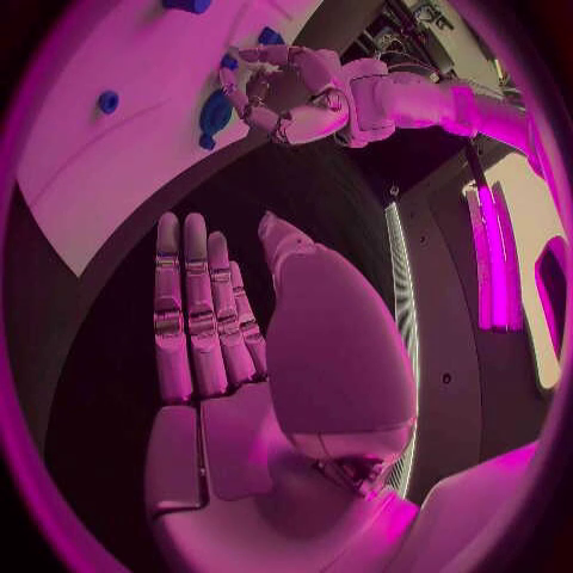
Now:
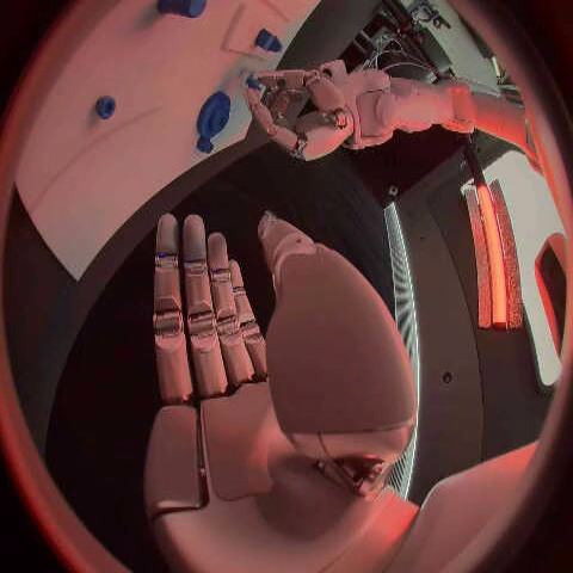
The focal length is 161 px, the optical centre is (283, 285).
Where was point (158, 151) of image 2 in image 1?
[159, 147]
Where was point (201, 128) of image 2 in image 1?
[203, 125]
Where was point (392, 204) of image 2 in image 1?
[393, 205]
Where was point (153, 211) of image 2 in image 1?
[154, 209]
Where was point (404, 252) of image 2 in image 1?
[404, 249]
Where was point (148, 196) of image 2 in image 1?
[149, 193]
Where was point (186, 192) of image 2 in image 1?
[187, 190]
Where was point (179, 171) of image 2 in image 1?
[180, 168]
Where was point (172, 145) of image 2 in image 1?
[174, 141]
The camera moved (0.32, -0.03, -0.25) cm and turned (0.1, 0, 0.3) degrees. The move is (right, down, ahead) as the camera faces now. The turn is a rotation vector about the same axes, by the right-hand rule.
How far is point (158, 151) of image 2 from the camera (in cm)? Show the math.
In image 1: (159, 147)
Lens distortion: too large to triangulate
Depth by eye ≈ 13.3 cm
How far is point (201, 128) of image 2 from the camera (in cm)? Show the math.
In image 1: (203, 125)
Lens distortion: too large to triangulate
Depth by eye ≈ 16.9 cm
